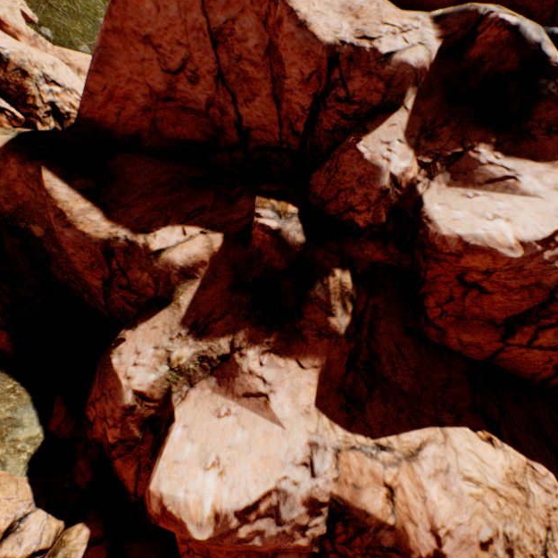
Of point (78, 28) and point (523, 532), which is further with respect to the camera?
point (78, 28)

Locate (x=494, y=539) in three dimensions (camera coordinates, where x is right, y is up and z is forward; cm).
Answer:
(757, -918, 992)

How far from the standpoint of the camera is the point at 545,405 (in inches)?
576

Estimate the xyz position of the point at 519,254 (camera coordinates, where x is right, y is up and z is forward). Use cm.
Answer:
(951, 98, 1125)

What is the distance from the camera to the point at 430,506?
9.99 metres

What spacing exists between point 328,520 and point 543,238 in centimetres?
1400

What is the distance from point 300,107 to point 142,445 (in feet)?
65.4

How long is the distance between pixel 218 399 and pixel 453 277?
40.1 feet

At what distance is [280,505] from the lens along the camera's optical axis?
1039 centimetres

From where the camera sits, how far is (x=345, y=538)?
1019 cm

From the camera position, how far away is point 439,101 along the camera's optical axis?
1597 cm

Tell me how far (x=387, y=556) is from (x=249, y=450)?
583 cm

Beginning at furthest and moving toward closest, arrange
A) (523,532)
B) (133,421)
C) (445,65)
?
(445,65) > (133,421) > (523,532)

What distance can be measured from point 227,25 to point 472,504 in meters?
25.3

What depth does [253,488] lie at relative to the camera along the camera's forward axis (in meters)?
10.7

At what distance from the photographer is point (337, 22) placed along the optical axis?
1580 cm

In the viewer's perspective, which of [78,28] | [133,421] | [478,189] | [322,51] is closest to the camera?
[133,421]

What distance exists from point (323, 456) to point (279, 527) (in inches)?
111

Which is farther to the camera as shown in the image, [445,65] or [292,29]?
[445,65]

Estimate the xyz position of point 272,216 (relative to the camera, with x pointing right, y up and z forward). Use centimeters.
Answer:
(-32, 315, 1445)

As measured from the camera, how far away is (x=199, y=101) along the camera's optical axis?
1842cm

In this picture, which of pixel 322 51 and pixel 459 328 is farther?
pixel 322 51

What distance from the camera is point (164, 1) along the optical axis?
15706 millimetres
